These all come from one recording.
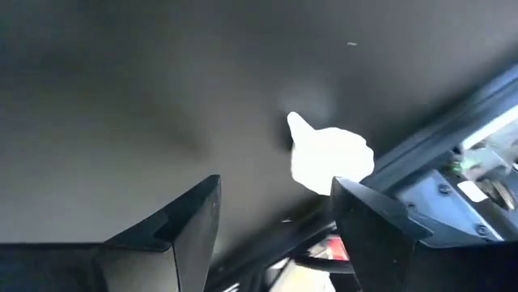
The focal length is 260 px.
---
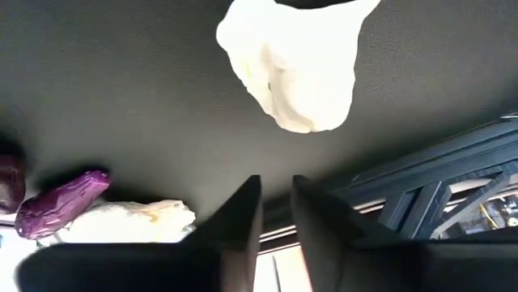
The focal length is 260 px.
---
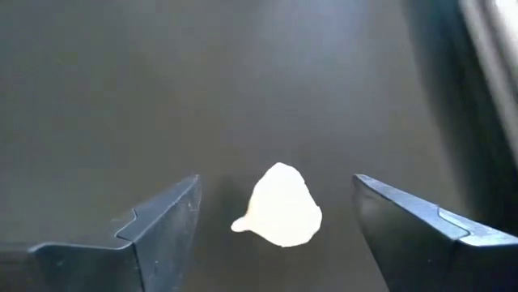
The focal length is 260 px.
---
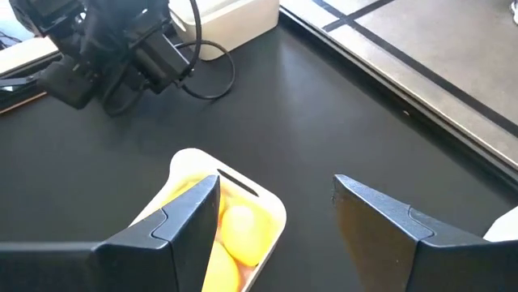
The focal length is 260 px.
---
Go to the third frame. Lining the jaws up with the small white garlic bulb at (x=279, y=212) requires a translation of 0.1 centimetres left and 1.5 centimetres down.
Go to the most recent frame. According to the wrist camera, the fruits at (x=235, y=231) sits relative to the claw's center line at 11.9 centimetres down.
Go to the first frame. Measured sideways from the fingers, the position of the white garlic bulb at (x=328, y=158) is 2.3 centimetres right.
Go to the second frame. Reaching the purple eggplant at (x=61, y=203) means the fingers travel 10.6 centimetres left, 1.4 centimetres down and 1.1 centimetres forward.
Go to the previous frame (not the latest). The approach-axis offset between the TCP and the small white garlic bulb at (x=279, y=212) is 0.7 centimetres.
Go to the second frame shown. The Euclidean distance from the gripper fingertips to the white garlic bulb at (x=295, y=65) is 6.0 centimetres.
